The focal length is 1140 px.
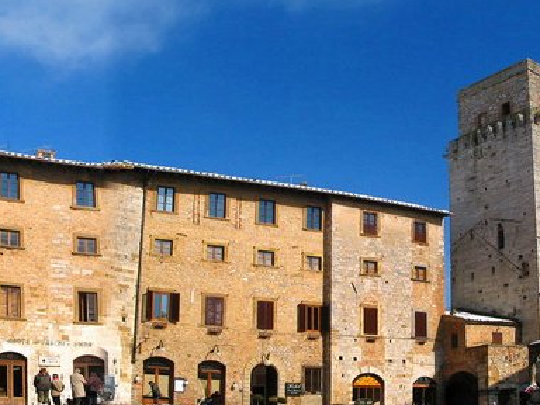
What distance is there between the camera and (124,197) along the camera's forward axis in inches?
1670

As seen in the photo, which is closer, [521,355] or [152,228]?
[152,228]

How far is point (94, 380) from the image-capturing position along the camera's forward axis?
35.7 m

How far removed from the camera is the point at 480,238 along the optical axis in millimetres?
58029

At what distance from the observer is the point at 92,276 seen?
41.4m

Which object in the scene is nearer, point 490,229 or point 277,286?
point 277,286

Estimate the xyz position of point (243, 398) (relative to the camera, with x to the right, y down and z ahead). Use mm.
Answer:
(-982, 7474, 43528)

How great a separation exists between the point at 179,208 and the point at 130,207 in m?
1.93

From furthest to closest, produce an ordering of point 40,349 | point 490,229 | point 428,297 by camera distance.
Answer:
point 490,229, point 428,297, point 40,349

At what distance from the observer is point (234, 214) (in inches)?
1745

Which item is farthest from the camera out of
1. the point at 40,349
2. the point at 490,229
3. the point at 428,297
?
the point at 490,229

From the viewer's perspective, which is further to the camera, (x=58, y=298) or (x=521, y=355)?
(x=521, y=355)

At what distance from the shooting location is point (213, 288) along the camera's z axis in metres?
43.6

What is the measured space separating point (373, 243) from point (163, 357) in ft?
34.7

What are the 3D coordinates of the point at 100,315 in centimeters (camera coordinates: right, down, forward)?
(-605, 406, 4125)

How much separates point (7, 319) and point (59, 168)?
5835 mm

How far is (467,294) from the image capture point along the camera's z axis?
190 feet

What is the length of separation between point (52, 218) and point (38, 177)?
1.54 meters

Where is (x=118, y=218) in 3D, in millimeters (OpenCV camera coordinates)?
(-5526, 593, 42183)

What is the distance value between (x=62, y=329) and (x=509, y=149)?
27.1 metres

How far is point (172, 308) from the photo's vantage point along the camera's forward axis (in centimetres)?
4263

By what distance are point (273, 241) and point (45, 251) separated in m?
9.15

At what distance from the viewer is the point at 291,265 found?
45.5 meters
